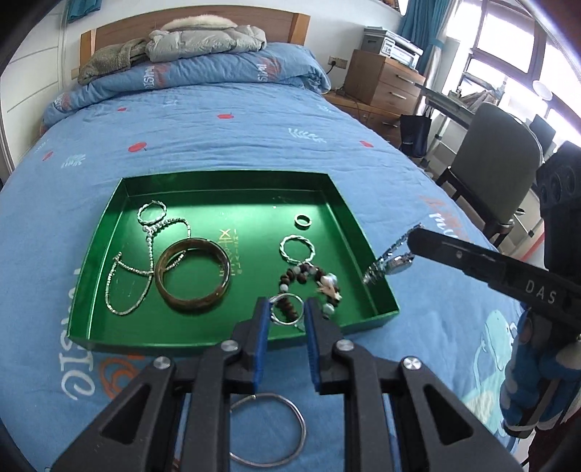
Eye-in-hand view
Measured from the camera, the green tray at (108, 232) is 19.9 cm away.
Of the point at (435, 254) and the point at (167, 332), the camera is farther from the point at (167, 332).
From the viewpoint of this photo, the point at (306, 391) is 15.6 cm away.
Depth comparison of the point at (430, 105) and the point at (321, 150): the farther is the point at (430, 105).
The camera is separated from the point at (178, 306) by 17.4 cm.
The distance from the camera to the point at (332, 341) is 8.4 cm.
